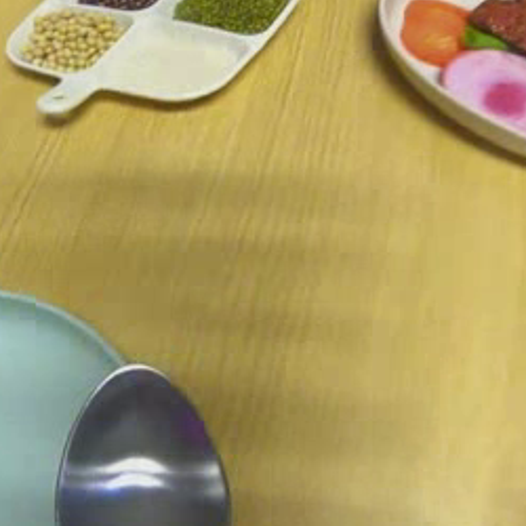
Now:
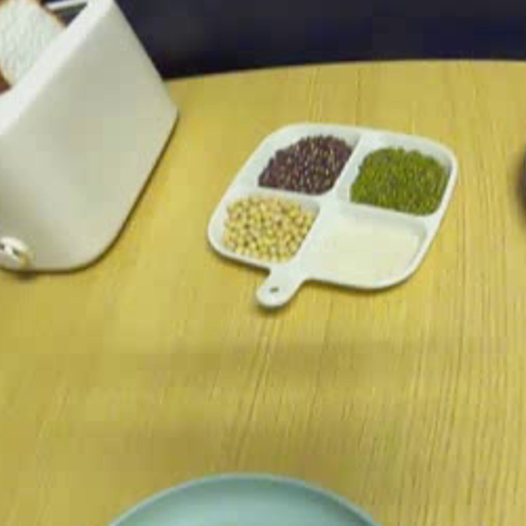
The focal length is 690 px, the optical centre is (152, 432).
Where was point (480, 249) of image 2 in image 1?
[310, 76]
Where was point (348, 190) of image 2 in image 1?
[171, 8]
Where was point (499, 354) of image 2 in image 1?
[308, 185]
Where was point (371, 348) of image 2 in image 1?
[160, 164]
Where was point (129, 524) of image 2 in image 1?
out of view
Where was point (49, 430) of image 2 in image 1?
out of view
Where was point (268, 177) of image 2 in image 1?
out of view
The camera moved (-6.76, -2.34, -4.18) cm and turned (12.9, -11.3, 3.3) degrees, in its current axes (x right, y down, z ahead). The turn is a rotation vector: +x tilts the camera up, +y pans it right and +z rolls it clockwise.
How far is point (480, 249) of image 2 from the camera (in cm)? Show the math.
Same point in image 1: (310, 76)
Lens distortion: too large to triangulate
Depth: about 40.9 cm
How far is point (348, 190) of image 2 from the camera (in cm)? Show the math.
Same point in image 1: (171, 8)
Lens distortion: too large to triangulate
Depth: about 46.2 cm
